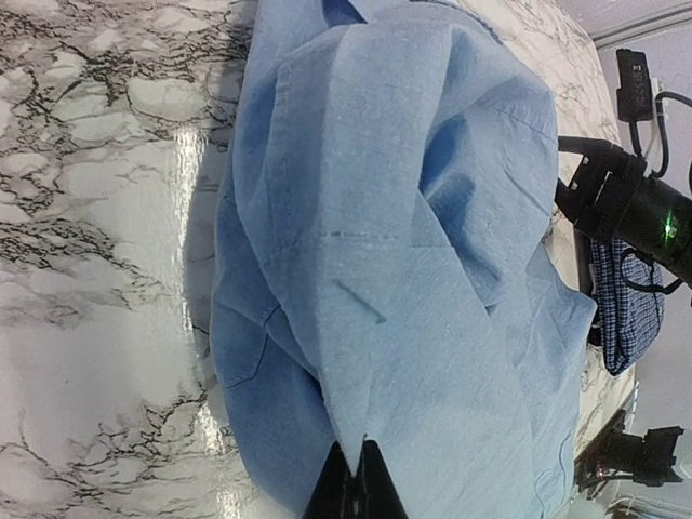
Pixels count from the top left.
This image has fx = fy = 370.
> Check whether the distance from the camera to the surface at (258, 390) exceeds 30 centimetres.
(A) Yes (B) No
(B) No
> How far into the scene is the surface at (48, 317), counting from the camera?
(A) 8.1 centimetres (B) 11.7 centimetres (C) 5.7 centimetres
(B) 11.7 centimetres
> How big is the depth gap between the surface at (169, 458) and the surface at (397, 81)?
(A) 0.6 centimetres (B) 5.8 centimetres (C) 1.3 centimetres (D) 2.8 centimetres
(D) 2.8 centimetres
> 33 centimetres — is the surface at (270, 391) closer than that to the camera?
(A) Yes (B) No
(A) Yes
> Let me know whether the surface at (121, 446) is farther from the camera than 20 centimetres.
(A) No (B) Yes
(A) No
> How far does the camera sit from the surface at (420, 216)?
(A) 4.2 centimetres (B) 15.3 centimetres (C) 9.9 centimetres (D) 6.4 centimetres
(B) 15.3 centimetres
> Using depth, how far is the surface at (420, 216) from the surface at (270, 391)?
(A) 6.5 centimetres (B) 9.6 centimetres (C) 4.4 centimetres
(B) 9.6 centimetres
